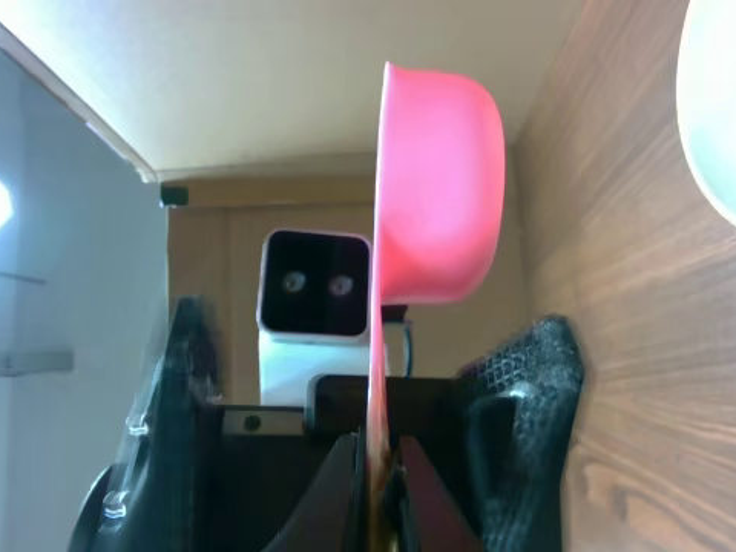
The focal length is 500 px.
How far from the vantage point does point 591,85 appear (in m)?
0.625

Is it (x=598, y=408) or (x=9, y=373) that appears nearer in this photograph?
(x=598, y=408)

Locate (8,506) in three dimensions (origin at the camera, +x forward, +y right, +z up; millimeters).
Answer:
(2330, -1670, -1073)

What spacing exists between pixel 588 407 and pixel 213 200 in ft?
2.688

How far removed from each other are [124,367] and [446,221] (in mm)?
2633

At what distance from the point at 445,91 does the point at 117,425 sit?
8.775 ft

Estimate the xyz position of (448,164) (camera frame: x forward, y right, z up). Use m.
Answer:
(0.106, 0.017, 0.024)

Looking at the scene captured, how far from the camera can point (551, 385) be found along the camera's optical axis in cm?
10.3

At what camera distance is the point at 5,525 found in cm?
232.6

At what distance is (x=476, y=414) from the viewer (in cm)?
15.2

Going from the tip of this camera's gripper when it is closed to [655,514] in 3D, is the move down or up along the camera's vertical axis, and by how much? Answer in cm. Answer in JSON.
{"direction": "down", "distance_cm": 22.1}

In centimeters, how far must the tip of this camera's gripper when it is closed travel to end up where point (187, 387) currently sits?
4.0

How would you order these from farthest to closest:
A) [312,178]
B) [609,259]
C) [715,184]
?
[312,178]
[609,259]
[715,184]

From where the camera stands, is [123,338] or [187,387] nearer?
[187,387]

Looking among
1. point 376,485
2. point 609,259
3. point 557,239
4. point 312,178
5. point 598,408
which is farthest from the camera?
point 312,178

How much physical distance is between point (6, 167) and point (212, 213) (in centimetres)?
197.6

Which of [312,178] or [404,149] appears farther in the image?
[312,178]

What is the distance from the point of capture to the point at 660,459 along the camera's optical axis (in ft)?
1.651

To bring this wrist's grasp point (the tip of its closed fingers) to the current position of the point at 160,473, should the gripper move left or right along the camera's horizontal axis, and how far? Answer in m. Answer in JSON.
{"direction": "left", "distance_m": 0.043}

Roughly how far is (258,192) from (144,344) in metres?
1.680

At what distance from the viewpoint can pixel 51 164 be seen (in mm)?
2588

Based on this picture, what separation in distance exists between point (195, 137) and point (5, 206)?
1738 millimetres

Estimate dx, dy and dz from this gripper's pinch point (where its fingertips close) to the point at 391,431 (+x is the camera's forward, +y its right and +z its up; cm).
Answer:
(7.1, 0.6, -1.7)

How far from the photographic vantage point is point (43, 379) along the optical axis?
241.6cm

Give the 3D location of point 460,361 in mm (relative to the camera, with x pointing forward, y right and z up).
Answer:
(949, 178, -163)

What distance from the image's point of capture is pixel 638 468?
0.553 m

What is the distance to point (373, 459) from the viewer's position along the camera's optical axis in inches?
3.43
